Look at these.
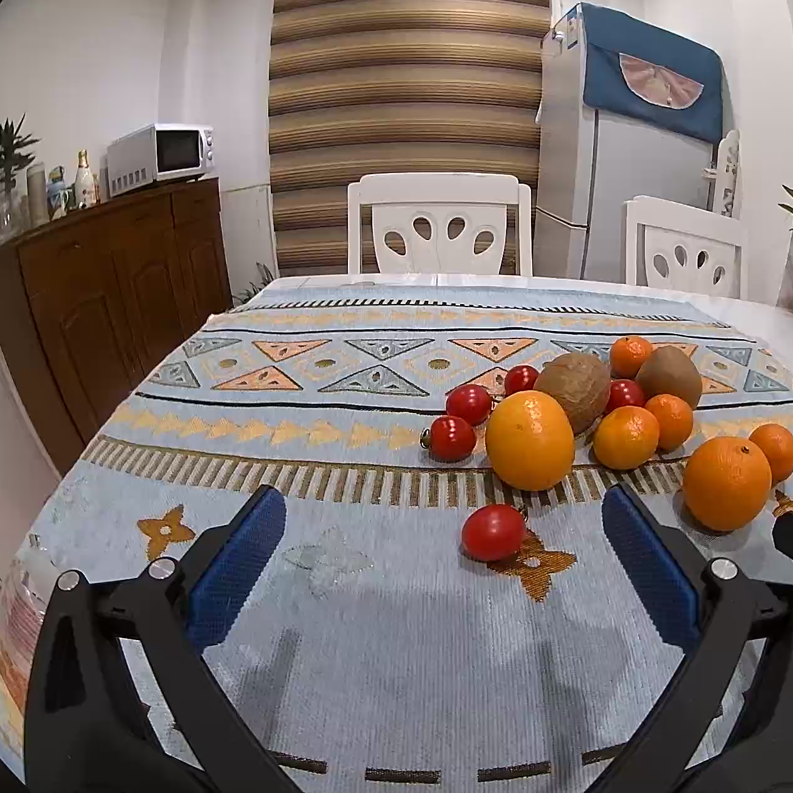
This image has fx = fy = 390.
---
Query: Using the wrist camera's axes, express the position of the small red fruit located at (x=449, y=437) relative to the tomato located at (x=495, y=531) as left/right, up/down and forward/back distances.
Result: Left 0.019 metres / up 0.034 metres / forward 0.062 metres
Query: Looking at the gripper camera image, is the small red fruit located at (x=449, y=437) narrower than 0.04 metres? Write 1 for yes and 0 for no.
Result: 1
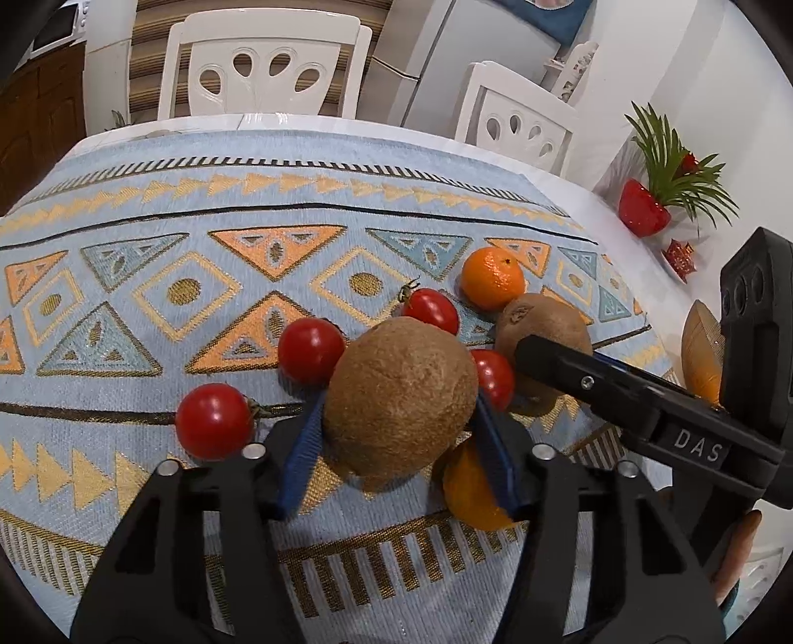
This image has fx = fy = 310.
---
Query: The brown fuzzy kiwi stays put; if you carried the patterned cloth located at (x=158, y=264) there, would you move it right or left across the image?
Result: Right
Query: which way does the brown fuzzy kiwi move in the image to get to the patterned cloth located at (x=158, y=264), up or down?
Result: Up
